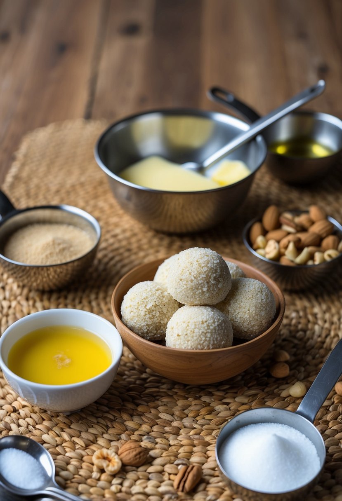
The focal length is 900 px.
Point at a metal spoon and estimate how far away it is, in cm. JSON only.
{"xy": [260, 126], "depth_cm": 86.8}
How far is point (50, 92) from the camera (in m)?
1.16
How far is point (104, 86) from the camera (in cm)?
117.9
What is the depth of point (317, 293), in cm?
79.8
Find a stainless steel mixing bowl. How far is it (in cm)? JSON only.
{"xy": [180, 150], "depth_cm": 94.2}
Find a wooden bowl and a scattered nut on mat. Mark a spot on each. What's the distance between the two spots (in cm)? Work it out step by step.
Wooden bowl: at (195, 359), depth ≈ 65.2 cm
Scattered nut on mat: at (133, 454), depth ≈ 63.7 cm
Offset across the image ≈ 7.9 cm
Depth offset = 65.2 - 63.7 = 1.5 cm
Distance = √(offset across the image² + depth offset²) = √(7.9² + 1.5²) = 8.0 cm
